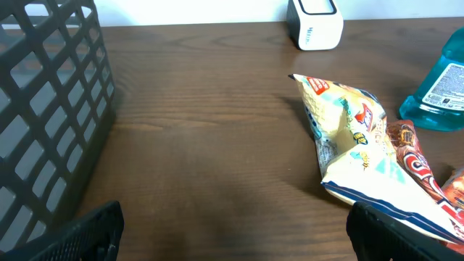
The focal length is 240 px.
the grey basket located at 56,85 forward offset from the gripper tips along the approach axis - 103 mm
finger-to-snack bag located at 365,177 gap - 135 mm
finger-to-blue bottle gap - 337 mm
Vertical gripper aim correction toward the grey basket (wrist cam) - up
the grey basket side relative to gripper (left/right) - left
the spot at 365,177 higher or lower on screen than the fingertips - higher
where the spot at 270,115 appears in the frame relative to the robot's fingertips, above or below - above
